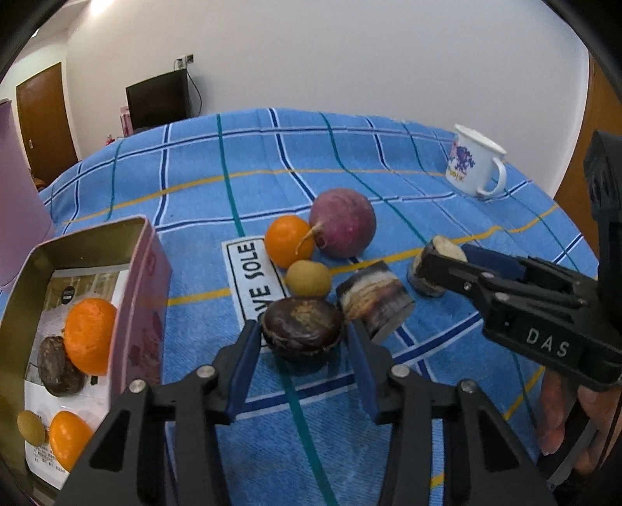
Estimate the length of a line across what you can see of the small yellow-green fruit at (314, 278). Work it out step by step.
Physical size ≈ 2.8 cm
Endpoints: (285, 277), (331, 279)
Size in pixels = sqrt((331 - 285)^2 + (279 - 277)^2) = 46 px
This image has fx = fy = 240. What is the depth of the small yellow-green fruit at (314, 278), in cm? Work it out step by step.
Distance = focal length * physical size / size in pixels = 240 * 2.8 / 46 = 14.6 cm
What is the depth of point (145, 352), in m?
0.099
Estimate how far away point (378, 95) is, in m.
0.955
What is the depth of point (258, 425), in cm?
9.9
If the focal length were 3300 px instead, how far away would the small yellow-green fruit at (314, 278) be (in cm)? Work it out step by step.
Distance = focal length * physical size / size in pixels = 3300 * 2.8 / 46 = 200.9 cm
